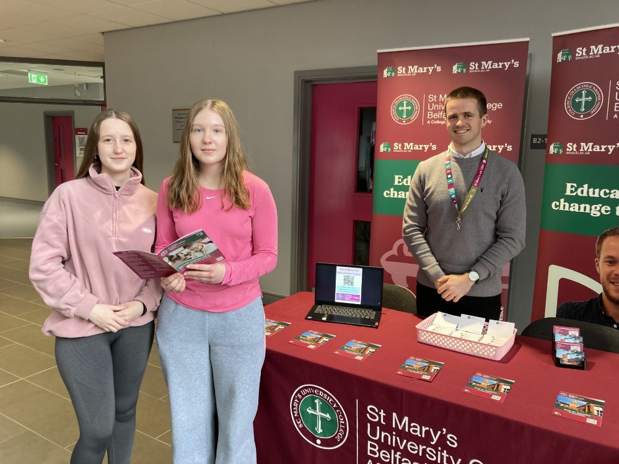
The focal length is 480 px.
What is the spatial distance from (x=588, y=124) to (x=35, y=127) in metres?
12.1

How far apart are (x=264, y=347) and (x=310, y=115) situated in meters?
3.28

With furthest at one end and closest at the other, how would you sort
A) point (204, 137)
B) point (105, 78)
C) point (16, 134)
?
point (16, 134) → point (105, 78) → point (204, 137)

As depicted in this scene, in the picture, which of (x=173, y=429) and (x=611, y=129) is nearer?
(x=173, y=429)

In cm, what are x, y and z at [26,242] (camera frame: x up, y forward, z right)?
(-17, 802, -469)

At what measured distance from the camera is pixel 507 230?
7.19 feet

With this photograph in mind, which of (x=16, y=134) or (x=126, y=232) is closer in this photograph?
(x=126, y=232)

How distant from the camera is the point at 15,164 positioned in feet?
39.7

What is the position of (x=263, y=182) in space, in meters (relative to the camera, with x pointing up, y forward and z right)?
(0.18, 1.72, -0.16)

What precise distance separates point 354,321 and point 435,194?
0.73m

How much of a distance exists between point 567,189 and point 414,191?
1.15m

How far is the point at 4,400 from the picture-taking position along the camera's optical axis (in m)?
2.95

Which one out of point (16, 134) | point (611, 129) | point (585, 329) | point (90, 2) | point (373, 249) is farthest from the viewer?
point (16, 134)

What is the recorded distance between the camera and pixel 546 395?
4.80ft

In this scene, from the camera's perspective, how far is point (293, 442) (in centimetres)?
179

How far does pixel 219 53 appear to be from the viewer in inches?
195

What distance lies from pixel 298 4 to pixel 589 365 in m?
3.83

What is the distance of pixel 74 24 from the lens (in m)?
5.38

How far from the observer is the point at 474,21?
3594mm

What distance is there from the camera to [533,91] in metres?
3.41

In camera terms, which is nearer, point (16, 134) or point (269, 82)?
point (269, 82)

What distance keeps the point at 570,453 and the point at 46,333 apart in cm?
166

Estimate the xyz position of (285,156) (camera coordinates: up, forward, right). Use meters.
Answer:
(0.73, 4.68, -0.23)
